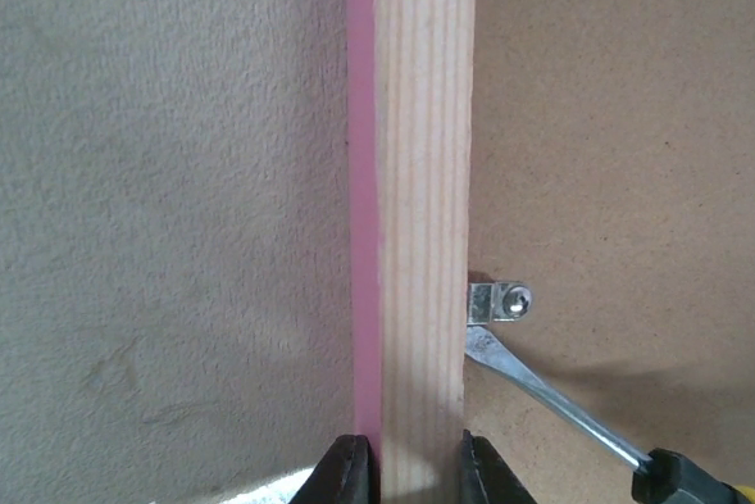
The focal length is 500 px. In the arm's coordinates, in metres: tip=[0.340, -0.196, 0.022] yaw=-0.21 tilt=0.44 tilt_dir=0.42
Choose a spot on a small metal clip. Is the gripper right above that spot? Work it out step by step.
Small metal clip: pixel (495, 302)
Where the gripper would land: (413, 464)
Gap right in the picture ≈ 0.018 m
Gap up in the picture ≈ 0.029 m
Picture right, in the arm's axes = (cos(yaw), sin(yaw)) = (cos(-0.21), sin(-0.21)) = (0.978, -0.208)
Picture up, in the arm's axes = (-sin(yaw), cos(yaw)) = (0.208, 0.978)
Move = gap right × picture right + gap up × picture up = 0.018 × (0.978, -0.208) + 0.029 × (0.208, 0.978) = (0.024, 0.025) m
Goal = tip + move = (0.340, -0.196) + (0.024, 0.025) = (0.364, -0.171) m
Distance to move = √(0.024² + 0.025²) = 0.035 m
Lined up (within 0.02 m)? 0.035 ≥ 0.02, so no
